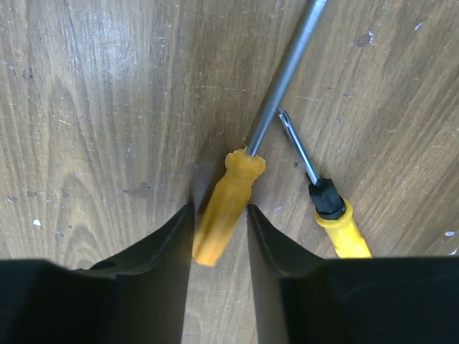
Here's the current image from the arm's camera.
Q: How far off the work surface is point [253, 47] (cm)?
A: Approx. 0.0 cm.
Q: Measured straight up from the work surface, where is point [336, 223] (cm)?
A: Approx. 1.7 cm.
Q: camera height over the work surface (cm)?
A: Approx. 11.4 cm.
